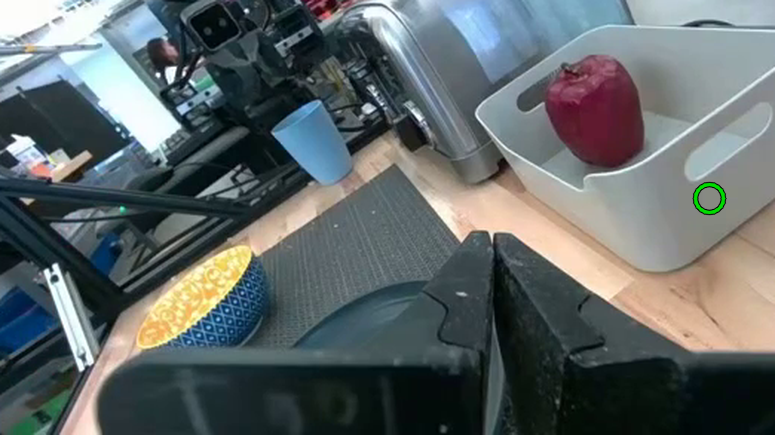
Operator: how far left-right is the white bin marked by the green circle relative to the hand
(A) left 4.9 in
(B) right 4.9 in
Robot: B
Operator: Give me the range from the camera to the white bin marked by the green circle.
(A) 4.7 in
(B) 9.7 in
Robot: B
